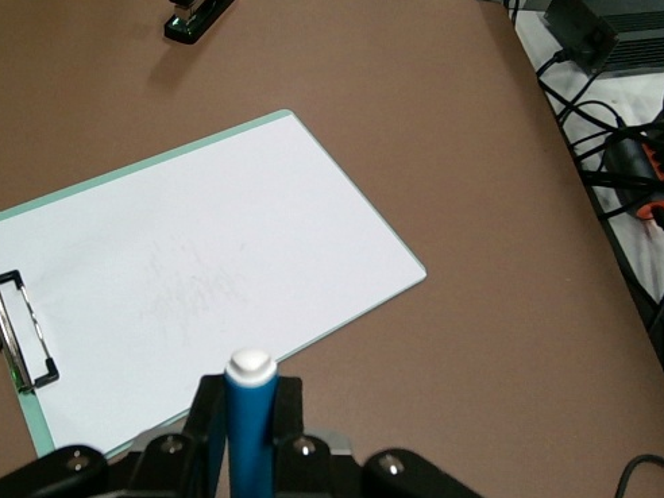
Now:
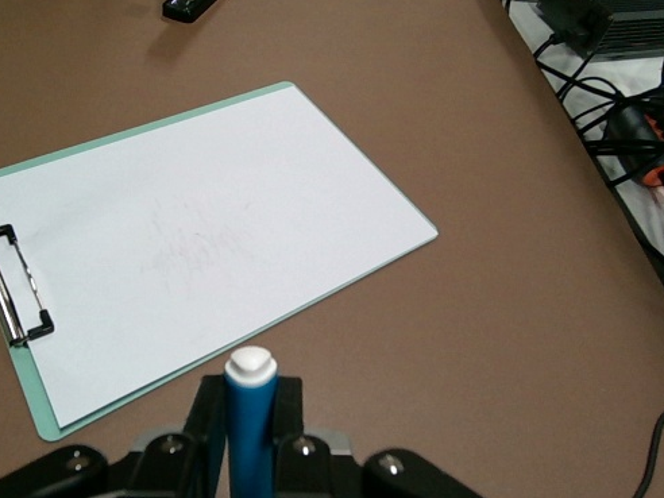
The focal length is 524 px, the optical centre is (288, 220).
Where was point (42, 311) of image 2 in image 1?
[48, 359]
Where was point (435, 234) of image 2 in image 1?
[423, 275]
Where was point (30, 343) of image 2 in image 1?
[37, 391]
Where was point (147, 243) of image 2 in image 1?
[146, 287]
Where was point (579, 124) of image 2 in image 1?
[578, 151]
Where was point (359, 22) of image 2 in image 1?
[361, 39]
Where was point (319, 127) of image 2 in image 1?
[315, 160]
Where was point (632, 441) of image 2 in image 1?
[599, 490]
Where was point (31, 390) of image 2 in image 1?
[39, 437]
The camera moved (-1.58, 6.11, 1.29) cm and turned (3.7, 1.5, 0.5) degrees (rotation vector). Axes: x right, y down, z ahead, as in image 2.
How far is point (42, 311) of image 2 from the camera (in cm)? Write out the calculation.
Same point in image 1: (48, 359)
Lens distortion: small
With the camera's turn undone = (48, 359) rotated by (-3.7, -1.5, -0.5) degrees = (28, 400)
Disparity in y = 400 - 311 = 89 px
Pixels from centre = 400 - 220 = 180 px
Depth = (focal length · move down - pixels from centre · move ahead) / disparity = (524 · 6.11 - 180 · 1.29) / 89 = (3201.64 - 232.2) / 89 = 2969.44 / 89 = 33.4 cm
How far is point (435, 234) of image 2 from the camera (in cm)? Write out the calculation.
Same point in image 1: (423, 275)
Lens distortion: small
With the camera's turn undone = (423, 275) rotated by (-3.7, -1.5, -0.5) degrees = (410, 308)
Disparity in y = 308 - 234 = 74 px
Pixels from centre = 308 - 220 = 88 px
Depth = (focal length · move down - pixels from centre · move ahead) / disparity = (524 · 6.11 - 88 · 1.29) / 74 = (3201.64 - 113.52) / 74 = 3088.12 / 74 = 41.7 cm
